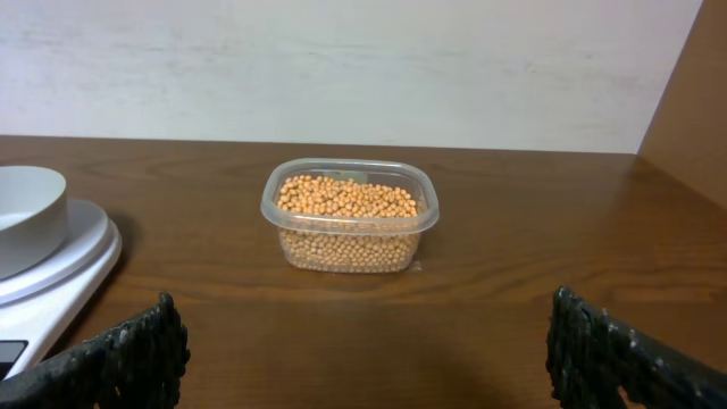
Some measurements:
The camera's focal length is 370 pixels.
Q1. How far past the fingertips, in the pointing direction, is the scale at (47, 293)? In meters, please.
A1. Close to 0.150 meters.

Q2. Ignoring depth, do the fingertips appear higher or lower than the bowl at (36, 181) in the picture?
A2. The fingertips are lower in the picture.

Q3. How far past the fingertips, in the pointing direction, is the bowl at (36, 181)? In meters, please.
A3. Close to 0.225 meters.

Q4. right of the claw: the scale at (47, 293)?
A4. no

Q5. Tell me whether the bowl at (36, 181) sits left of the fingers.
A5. yes

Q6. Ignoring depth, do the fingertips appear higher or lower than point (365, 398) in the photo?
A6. The fingertips are higher in the photo.

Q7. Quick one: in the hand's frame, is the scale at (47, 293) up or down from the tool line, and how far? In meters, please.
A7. Shift 0.107 meters down.

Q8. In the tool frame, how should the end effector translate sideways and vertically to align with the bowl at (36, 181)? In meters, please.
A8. Move 0.285 meters left and 0.045 meters down.

